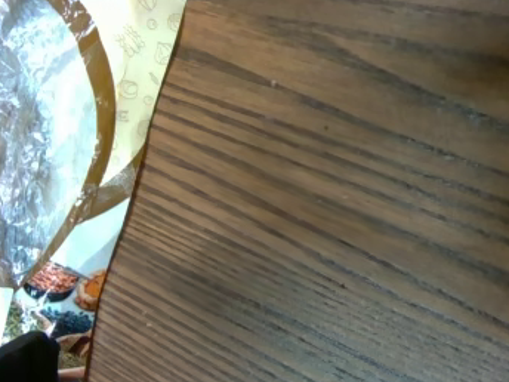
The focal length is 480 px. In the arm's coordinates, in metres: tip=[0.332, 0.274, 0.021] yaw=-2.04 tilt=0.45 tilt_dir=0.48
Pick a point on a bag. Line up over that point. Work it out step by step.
Bag: at (11, 15)
Where the gripper would land: (350, 301)
Offset right in the image ~ -0.083 m
Offset up in the image ~ 0.071 m
Image right, in the arm's axes = (cos(yaw), sin(yaw)) = (cos(-2.04), sin(-2.04)) = (-0.452, -0.892)
Image up, in the arm's axes = (-sin(yaw), cos(yaw)) = (0.892, -0.452)
Move = offset right * image right + offset up * image up = -0.083 * (-0.452, -0.892) + 0.071 * (0.892, -0.452) = (0.101, 0.042) m
Target = tip + move = (0.332, 0.274) + (0.101, 0.042) = (0.433, 0.316) m
Distance to move = sqrt(0.101**2 + 0.042**2) = 0.109 m
Lined up before moving (within 0.02 m)? 0.109 >= 0.02, so no
